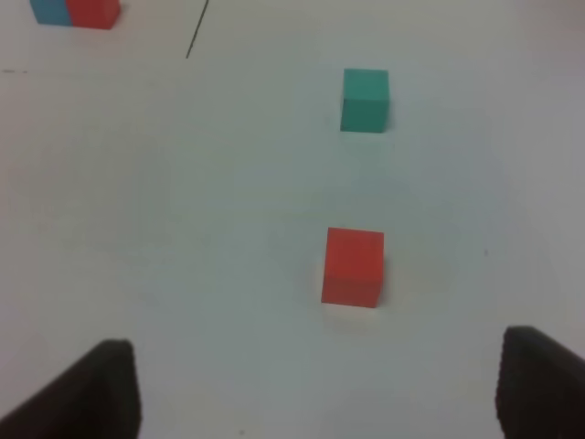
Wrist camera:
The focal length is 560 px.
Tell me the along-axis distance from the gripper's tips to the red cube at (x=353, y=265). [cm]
approximately 23.6 cm

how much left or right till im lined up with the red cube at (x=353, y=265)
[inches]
1.8 in to the right

